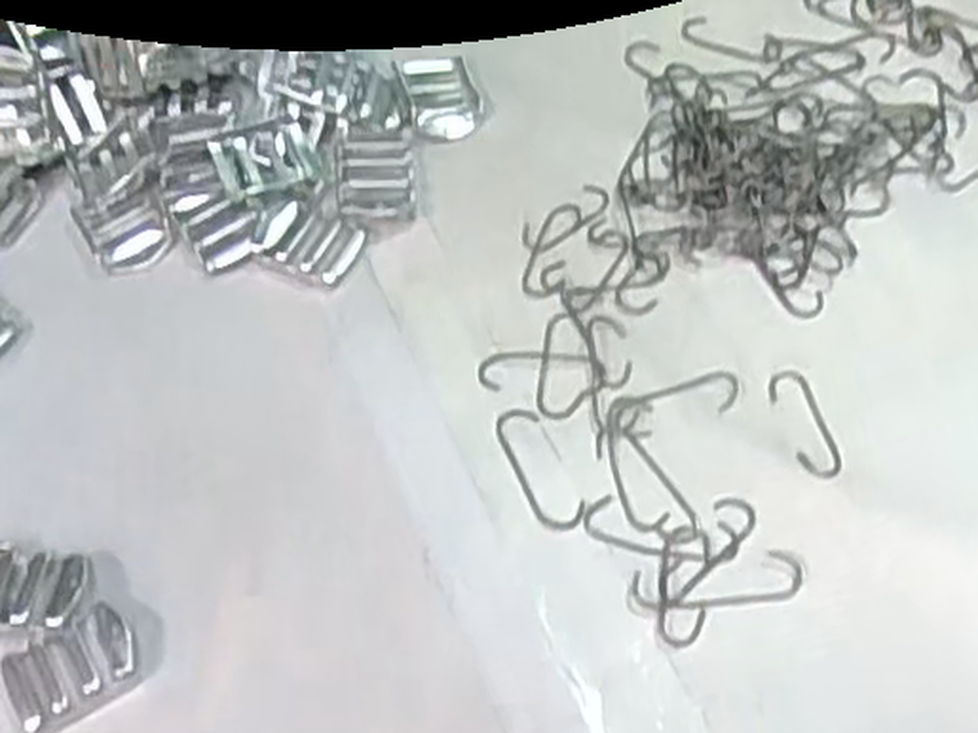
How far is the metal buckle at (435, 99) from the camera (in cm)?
48.3
